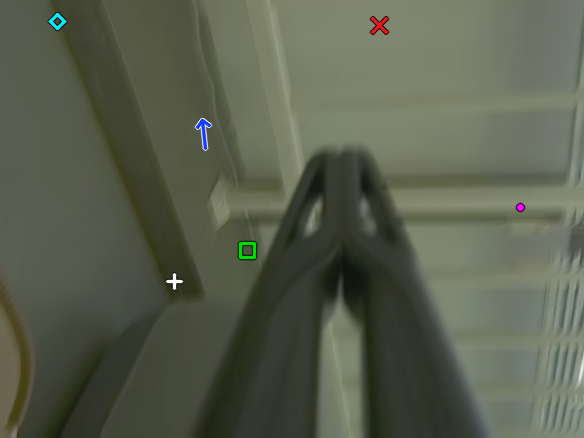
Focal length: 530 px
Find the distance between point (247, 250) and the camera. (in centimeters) 120.8 cm
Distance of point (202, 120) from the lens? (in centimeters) 95.7 cm
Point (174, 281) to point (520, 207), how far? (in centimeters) 62.0 cm
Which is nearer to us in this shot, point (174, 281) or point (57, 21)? point (57, 21)
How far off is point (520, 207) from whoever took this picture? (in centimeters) 89.5 cm
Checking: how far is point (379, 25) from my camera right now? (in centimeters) 95.0 cm
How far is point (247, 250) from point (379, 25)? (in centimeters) 57.0 cm
